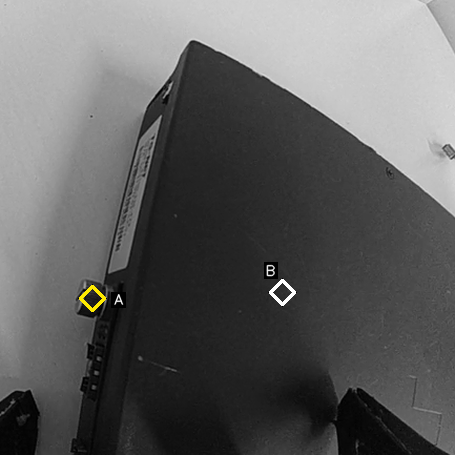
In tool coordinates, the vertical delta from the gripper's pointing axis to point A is 34 millimeters up.
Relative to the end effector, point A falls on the left.
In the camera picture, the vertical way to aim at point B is up.
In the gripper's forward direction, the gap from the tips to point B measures 17 millimeters.
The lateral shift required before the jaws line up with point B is 26 millimeters to the right.
